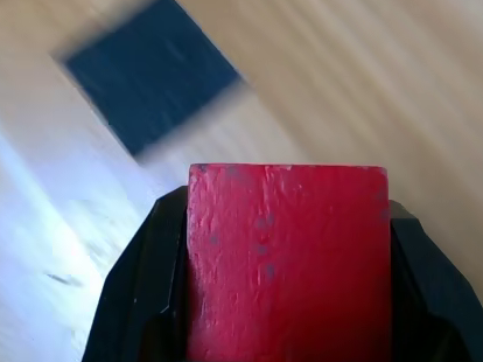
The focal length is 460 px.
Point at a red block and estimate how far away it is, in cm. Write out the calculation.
Location: (288, 264)
Edges: (189, 268), (390, 268)
Size in pixels = 390 - 189 = 201 px
True size ≈ 4.4 cm
Distance from the camera = focal length * true size / size in pixels = 460 * 4.4 / 201 = 10.1 cm
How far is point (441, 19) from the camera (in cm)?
16.9
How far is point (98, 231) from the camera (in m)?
0.156
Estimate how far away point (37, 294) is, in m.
0.151
